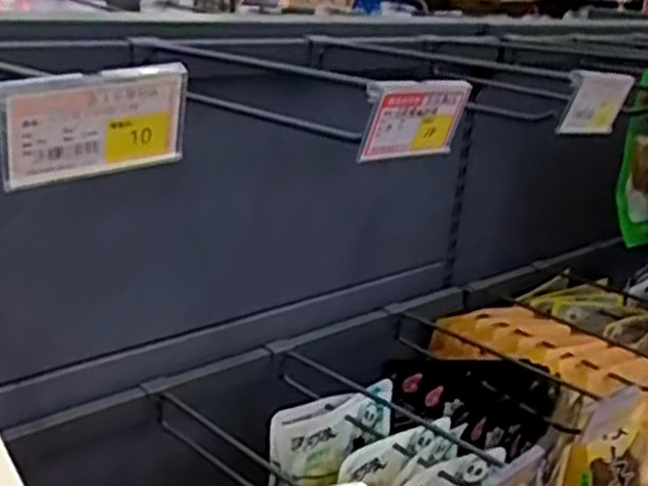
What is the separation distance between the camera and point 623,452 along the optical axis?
948mm

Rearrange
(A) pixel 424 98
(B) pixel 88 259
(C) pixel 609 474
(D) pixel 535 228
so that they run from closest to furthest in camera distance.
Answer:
(A) pixel 424 98, (B) pixel 88 259, (C) pixel 609 474, (D) pixel 535 228

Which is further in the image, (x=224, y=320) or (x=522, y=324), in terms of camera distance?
(x=522, y=324)

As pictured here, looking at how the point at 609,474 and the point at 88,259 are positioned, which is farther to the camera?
the point at 609,474

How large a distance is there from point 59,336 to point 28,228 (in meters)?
0.112

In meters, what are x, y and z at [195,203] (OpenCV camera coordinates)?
(-0.112, -0.035, 0.697)

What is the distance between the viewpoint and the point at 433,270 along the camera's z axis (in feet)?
3.223

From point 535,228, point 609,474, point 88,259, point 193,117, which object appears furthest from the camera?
point 535,228

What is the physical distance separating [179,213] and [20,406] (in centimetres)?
22.3

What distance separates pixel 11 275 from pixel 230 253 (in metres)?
0.196

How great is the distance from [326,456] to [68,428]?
0.248 metres

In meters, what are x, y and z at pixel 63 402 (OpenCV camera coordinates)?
(-0.237, 0.145, 0.725)

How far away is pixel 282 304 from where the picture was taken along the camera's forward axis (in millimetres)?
821

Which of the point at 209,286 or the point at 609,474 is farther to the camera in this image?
the point at 609,474

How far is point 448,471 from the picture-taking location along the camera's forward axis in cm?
72.6

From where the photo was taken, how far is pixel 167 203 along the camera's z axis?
68.9 cm

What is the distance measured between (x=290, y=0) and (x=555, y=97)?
2.166 metres

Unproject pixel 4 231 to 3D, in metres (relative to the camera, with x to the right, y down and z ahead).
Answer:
(-0.252, -0.009, 0.626)

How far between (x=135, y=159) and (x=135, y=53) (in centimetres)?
29.9

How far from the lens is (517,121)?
840 mm

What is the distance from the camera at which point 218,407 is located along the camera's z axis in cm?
77.2

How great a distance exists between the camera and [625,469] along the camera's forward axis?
954 millimetres

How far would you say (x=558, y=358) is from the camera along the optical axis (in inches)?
37.10
